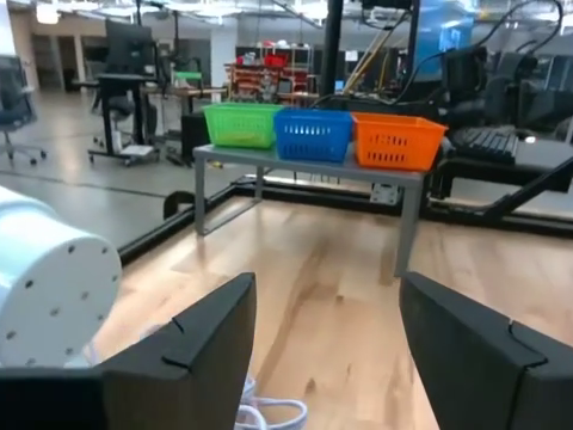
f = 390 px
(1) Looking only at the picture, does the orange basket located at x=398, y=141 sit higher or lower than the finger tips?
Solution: Higher.
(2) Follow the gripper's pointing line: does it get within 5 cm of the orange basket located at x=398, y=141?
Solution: No.
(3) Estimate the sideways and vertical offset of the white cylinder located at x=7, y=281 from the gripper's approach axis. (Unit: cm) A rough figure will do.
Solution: left by 16, down by 5
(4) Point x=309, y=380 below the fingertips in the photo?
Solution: Yes.
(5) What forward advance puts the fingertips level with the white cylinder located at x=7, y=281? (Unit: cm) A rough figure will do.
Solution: 8
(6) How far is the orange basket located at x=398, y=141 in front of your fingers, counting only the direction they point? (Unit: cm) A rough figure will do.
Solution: 40
